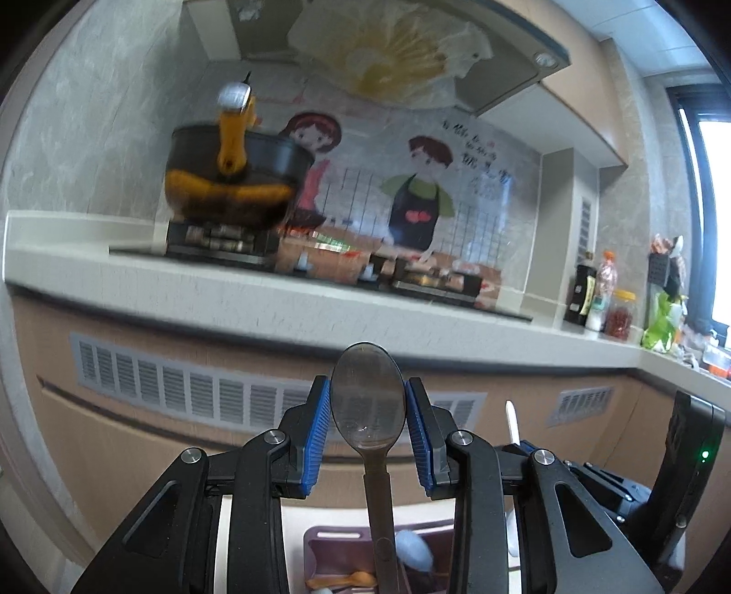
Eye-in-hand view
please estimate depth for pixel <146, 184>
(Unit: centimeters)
I'd estimate 57.0 cm.

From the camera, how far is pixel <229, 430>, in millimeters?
The depth is 290 mm.

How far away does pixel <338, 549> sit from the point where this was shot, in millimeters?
It's about 206 mm away.

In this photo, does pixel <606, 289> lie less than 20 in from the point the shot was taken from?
Nope

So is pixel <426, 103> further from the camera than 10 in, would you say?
Yep

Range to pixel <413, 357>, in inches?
11.7 in, roughly.

